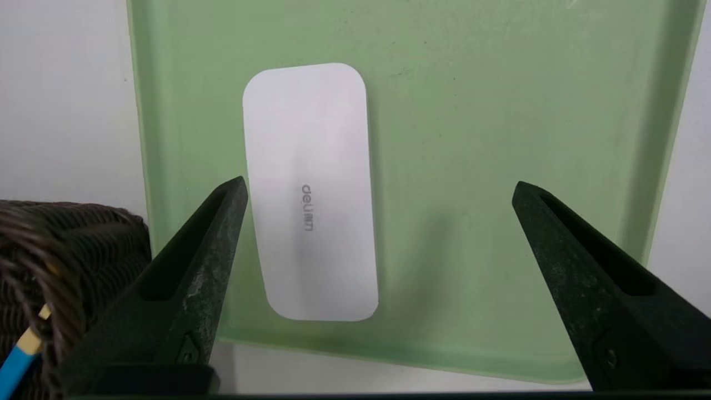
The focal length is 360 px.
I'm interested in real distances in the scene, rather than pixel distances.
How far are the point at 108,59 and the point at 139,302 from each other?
205mm

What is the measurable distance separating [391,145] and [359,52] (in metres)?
0.050

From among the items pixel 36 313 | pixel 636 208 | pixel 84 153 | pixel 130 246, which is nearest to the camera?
pixel 36 313

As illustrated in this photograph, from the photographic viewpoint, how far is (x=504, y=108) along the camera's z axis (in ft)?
0.578

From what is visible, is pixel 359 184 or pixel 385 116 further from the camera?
pixel 385 116

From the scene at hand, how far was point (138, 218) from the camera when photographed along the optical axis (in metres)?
0.226

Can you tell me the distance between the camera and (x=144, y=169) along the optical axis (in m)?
0.209

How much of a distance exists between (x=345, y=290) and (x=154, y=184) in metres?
0.130

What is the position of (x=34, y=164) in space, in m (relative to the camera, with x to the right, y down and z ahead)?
(-0.217, -0.026, 0.240)

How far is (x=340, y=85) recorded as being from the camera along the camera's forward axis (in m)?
0.163

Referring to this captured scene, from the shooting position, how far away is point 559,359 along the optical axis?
196 millimetres

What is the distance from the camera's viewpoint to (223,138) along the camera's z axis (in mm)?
205

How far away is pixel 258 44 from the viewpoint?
0.191 meters

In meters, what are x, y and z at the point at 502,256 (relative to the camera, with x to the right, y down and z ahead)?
(0.079, 0.029, 0.191)

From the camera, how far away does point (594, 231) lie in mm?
93

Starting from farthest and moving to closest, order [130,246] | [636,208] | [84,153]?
[84,153] > [130,246] > [636,208]

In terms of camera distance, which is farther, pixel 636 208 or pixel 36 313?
pixel 636 208

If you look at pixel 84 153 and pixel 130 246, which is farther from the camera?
pixel 84 153

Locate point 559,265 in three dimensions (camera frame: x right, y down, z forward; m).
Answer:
(0.055, 0.017, 0.096)

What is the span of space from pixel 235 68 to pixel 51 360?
6.12 inches

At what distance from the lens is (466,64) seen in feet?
0.575

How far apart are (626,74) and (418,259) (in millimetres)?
133

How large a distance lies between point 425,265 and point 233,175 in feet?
0.398
